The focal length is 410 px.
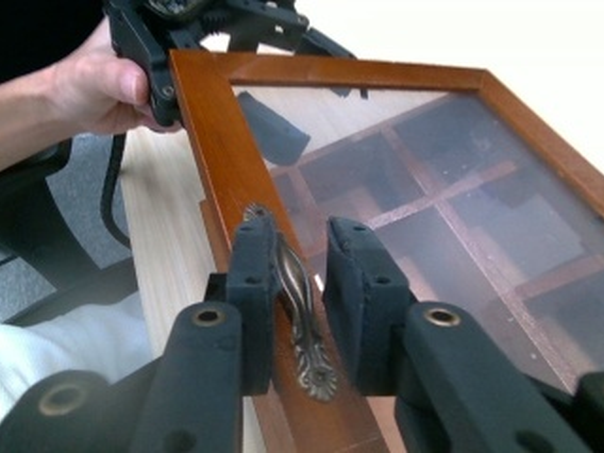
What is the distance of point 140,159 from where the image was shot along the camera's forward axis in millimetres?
384

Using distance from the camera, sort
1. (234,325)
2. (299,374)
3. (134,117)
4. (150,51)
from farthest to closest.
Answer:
(134,117)
(150,51)
(299,374)
(234,325)

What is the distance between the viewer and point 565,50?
0.344 meters

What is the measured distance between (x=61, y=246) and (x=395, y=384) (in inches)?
19.30

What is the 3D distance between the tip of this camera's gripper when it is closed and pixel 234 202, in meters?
0.035

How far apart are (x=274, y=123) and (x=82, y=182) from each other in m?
1.480

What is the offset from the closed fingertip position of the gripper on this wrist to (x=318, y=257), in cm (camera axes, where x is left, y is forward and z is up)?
(-0.7, 3.7, -0.5)

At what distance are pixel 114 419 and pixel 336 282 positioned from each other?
0.052 metres

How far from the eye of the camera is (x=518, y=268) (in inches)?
7.08

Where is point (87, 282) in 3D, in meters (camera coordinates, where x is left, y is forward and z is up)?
(0.272, 0.497, -0.071)

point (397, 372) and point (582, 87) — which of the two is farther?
point (582, 87)

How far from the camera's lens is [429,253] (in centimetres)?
17.4

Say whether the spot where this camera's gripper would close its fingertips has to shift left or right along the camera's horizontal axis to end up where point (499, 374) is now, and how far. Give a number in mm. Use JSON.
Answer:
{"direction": "right", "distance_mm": 29}

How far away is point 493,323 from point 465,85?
0.159m

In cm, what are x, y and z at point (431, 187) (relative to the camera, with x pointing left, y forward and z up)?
(-6.0, 19.8, 1.8)

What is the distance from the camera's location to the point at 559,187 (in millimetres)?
222

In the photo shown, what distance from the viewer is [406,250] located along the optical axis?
17.2 cm

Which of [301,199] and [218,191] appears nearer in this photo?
[218,191]

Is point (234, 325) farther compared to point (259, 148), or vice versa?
point (259, 148)

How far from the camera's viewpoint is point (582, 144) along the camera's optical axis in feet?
0.973

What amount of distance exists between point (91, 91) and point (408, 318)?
0.229 metres

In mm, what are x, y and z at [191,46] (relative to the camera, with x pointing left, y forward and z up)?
(55, 199, 90)

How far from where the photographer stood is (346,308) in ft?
0.279

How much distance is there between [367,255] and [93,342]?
357mm

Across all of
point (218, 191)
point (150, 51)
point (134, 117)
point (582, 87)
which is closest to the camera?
point (218, 191)

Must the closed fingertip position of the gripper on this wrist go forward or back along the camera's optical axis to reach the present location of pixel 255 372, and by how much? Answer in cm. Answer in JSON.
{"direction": "back", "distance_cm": 3.5}

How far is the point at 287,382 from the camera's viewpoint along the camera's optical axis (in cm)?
9.0
